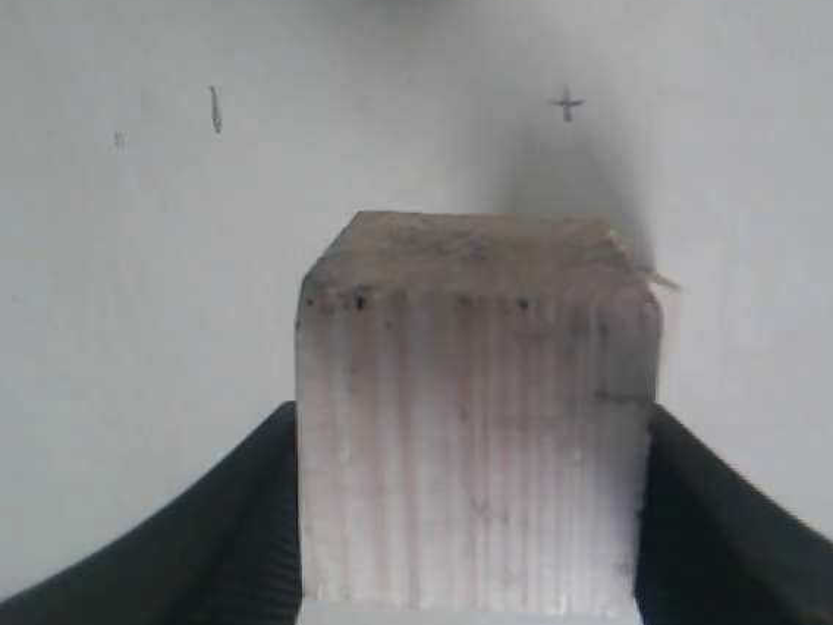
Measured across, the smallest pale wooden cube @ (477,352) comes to 2 inches.
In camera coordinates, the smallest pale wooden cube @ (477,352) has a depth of 4 inches.
